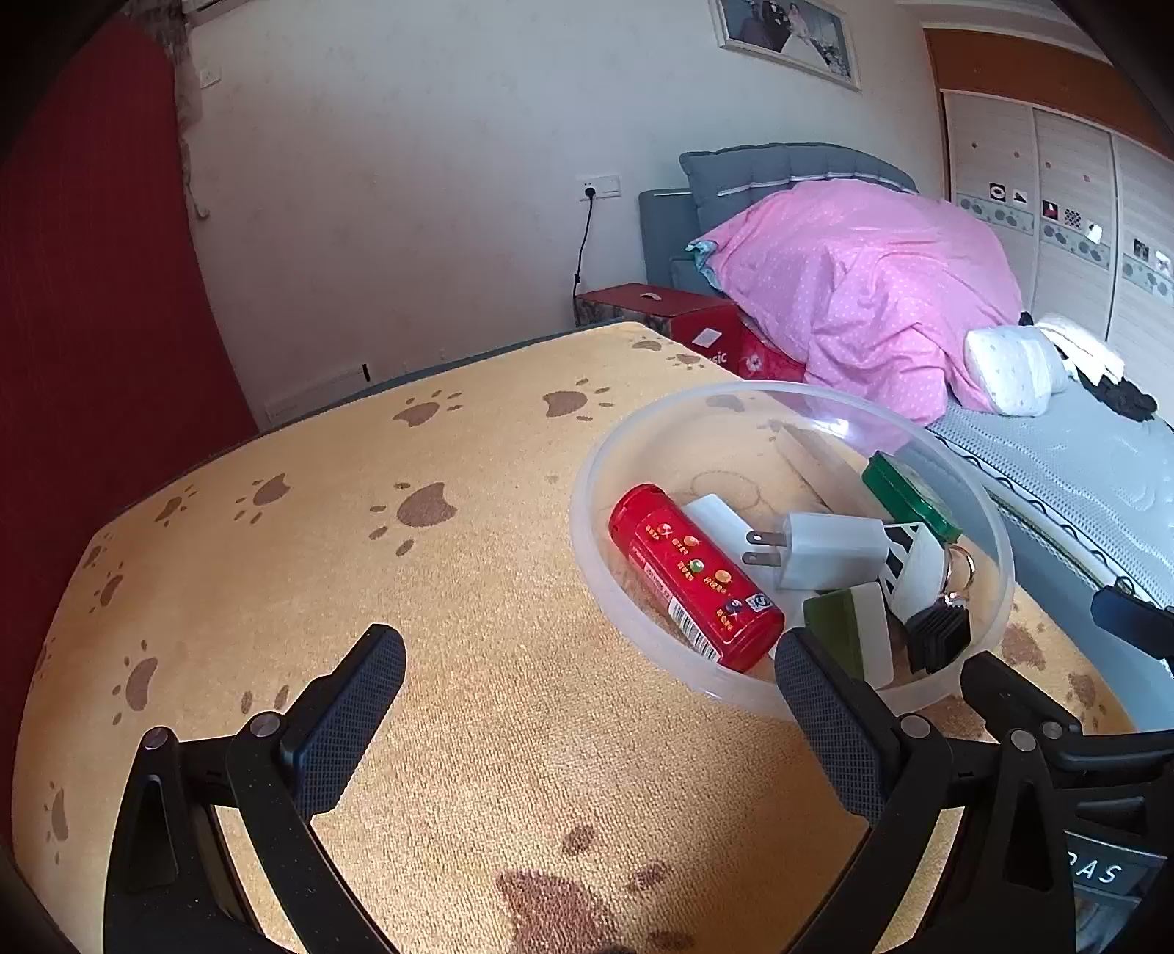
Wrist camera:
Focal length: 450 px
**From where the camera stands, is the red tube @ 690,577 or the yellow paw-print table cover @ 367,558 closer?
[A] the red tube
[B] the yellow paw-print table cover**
A

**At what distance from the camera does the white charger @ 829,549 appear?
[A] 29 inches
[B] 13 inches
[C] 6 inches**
C

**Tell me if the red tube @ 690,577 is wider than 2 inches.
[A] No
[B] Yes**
A

